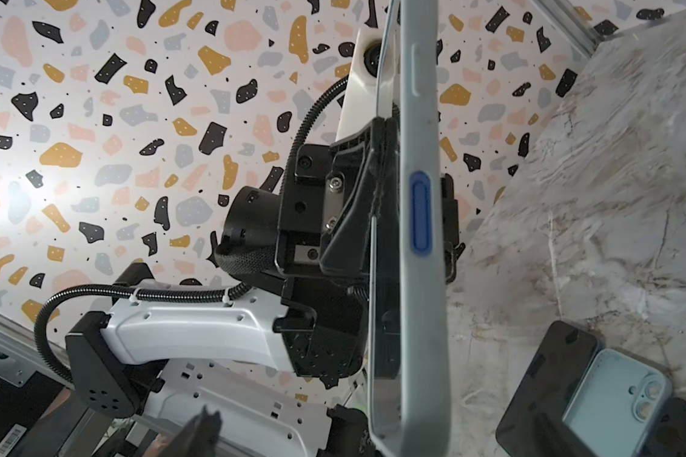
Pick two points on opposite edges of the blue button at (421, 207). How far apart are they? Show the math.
Actual span ≈ 2.1 cm
Edges: (421, 171), (422, 256)
Apparent span = √((422 − 421)² + (256 − 171)²) = 85 px
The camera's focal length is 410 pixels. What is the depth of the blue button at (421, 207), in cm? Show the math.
Depth = focal length × actual span ÷ apparent span = 410 × 2.1 ÷ 85 = 10.1 cm
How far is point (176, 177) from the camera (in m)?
0.73
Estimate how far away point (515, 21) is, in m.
0.81
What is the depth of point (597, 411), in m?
0.38
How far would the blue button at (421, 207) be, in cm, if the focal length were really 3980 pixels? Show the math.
Depth = focal length × actual span ÷ apparent span = 3980 × 2.1 ÷ 85 = 98.3 cm
